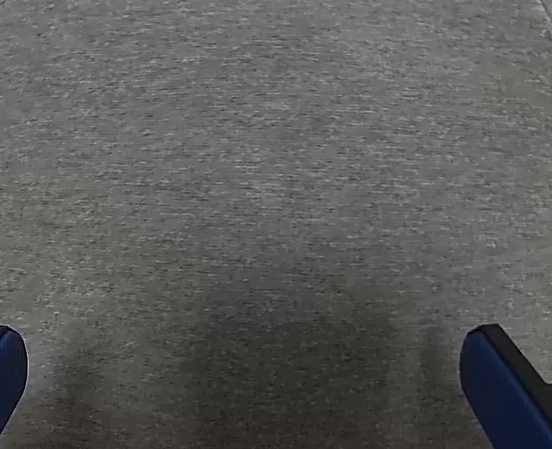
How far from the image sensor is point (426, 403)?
14.1 centimetres

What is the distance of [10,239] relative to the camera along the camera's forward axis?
0.141m

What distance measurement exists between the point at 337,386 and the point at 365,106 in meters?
0.082

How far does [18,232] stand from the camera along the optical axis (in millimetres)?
142

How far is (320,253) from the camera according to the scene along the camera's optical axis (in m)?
0.146

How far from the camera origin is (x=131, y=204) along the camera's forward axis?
145 mm

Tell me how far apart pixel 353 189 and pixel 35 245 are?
0.312ft

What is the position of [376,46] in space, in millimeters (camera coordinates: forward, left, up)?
(155, -32, 56)

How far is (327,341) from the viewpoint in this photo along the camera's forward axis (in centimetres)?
14.2

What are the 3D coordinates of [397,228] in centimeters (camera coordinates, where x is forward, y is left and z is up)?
(14.7, -3.5, -0.1)

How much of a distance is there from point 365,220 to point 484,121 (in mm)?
52

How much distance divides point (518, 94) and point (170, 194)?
0.382ft

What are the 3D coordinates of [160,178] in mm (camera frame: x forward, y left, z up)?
(146, 33, 13)

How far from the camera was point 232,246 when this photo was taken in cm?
14.5

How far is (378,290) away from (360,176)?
0.109 feet

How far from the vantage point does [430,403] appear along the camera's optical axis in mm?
141

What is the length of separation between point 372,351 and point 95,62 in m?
0.122

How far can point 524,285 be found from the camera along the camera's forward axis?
0.480 ft
